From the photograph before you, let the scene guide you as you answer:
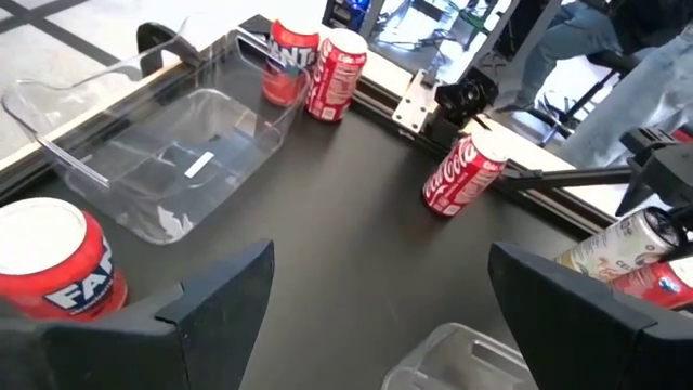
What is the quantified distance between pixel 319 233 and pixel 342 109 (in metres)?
0.204

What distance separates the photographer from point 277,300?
0.368m

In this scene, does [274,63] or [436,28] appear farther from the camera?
[436,28]

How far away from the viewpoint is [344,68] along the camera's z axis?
1.520 feet

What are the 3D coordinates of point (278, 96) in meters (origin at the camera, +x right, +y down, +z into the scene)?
(-0.105, -0.150, 0.518)

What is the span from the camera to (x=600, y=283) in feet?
0.253

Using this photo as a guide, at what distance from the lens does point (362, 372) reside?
353 millimetres

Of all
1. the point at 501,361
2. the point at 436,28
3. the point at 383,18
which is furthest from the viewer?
the point at 436,28

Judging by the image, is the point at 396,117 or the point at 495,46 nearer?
the point at 495,46

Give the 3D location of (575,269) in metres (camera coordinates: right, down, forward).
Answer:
(0.303, 0.095, 0.467)

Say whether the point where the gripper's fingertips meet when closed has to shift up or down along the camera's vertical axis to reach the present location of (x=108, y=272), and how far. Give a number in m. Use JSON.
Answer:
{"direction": "down", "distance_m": 0.037}

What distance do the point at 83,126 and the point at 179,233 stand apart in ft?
0.540

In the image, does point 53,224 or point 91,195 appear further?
point 91,195

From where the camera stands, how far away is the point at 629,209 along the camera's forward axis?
42.6 cm

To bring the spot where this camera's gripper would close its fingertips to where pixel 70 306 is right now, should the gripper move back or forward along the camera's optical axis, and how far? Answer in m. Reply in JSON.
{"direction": "forward", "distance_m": 0.136}

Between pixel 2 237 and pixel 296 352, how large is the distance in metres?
0.243

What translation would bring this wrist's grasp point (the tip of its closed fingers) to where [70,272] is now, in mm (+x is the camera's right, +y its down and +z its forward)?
(-190, 28, 113)

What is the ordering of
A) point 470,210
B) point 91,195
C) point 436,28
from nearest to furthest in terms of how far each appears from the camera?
point 91,195 → point 470,210 → point 436,28

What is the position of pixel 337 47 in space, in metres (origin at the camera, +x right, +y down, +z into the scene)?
(-0.016, -0.196, 0.452)

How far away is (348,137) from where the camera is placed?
1.786 ft

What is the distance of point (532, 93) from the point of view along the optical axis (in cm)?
205.7

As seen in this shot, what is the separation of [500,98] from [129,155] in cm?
48.8

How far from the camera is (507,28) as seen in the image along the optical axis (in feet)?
1.466

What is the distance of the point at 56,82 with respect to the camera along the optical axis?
4.588 feet

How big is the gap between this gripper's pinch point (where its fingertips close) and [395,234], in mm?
362

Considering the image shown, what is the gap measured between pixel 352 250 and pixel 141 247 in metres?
0.230

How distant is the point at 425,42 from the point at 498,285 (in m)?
2.600
